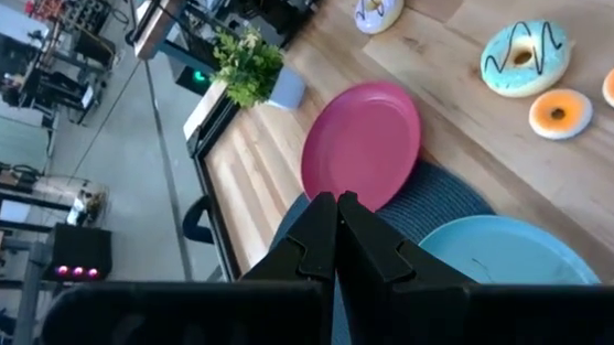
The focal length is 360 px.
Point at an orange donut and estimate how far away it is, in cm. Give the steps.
Location: (562, 108)
Edge pixels: (561, 89), (561, 139)
Apparent size = 139 - 89 = 50 px
Actual size: about 5.0 cm
Depth = focal length * actual size / apparent size = 360 * 5.0 / 50 = 36.0 cm
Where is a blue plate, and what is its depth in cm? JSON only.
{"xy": [496, 247], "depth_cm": 34.2}
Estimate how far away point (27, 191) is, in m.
3.945
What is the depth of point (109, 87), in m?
5.379
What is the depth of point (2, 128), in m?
4.655
